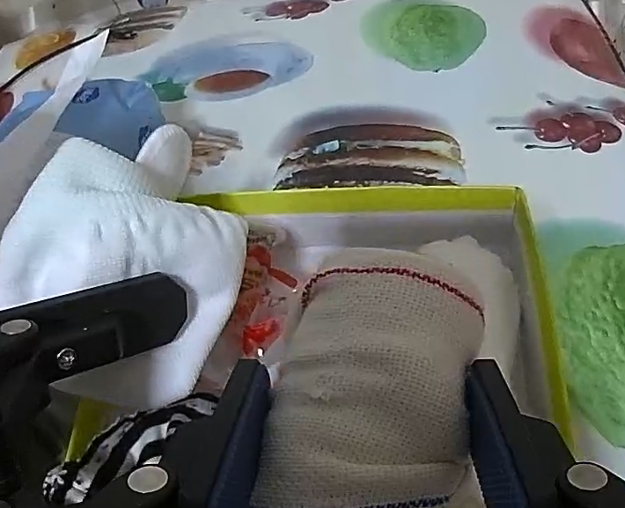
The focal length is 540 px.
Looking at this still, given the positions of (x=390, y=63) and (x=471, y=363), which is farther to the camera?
(x=390, y=63)

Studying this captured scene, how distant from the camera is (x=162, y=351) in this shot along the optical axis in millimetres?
142

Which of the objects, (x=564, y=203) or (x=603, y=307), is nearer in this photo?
(x=603, y=307)

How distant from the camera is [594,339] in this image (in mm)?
186

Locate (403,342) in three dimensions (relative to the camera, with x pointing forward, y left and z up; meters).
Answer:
(0.105, -0.018, -0.017)

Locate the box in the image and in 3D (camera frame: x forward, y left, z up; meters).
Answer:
(528, 246), at (0.183, -0.077, 0.002)

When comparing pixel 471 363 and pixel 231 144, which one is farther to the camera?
pixel 231 144

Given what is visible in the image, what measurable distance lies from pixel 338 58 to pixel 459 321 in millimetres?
260

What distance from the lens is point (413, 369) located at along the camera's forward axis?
0.102 m

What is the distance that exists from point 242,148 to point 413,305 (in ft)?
0.667

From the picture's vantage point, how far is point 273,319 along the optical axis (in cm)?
18.7

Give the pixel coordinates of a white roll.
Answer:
(480, 264)

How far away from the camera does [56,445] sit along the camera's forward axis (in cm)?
16.7

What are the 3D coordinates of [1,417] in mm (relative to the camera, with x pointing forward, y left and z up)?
(79, 54, -28)

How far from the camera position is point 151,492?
0.076 meters

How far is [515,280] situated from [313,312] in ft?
0.332

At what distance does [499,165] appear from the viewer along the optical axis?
0.249 metres

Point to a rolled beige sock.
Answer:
(365, 406)

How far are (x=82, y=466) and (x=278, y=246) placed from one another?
0.108 metres

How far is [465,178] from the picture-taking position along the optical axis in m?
0.248
